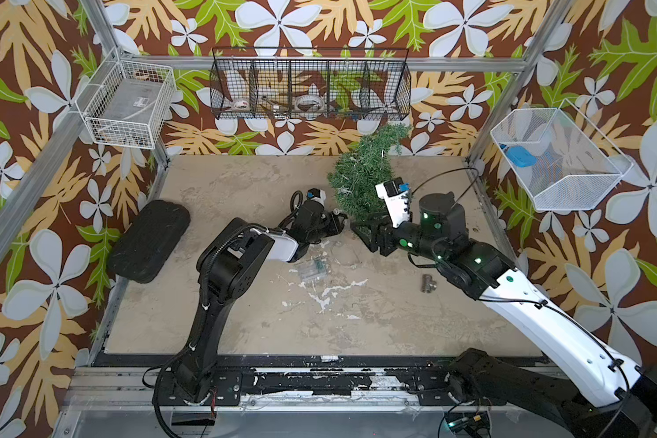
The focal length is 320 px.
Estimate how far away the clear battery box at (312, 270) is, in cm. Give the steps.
Physical span ~ 9.4 cm
Edges: (297, 274), (328, 265)
Apparent span = sqrt((328 - 297)**2 + (274 - 265)**2) = 32 px
Distance from the camera = focal length * physical span / apparent span = 320 * 9.4 / 32 = 94.0 cm
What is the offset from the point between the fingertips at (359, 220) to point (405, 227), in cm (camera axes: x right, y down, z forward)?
7.0, 0.4, -10.0
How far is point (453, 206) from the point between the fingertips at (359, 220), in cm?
22.9
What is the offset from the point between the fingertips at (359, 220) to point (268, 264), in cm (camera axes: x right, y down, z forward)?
-19.2, 7.2, -11.2
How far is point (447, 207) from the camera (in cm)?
53.4
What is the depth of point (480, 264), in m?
0.510
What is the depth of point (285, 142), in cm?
121.6
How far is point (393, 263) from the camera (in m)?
0.965
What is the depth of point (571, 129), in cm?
81.0
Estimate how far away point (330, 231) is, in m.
0.923
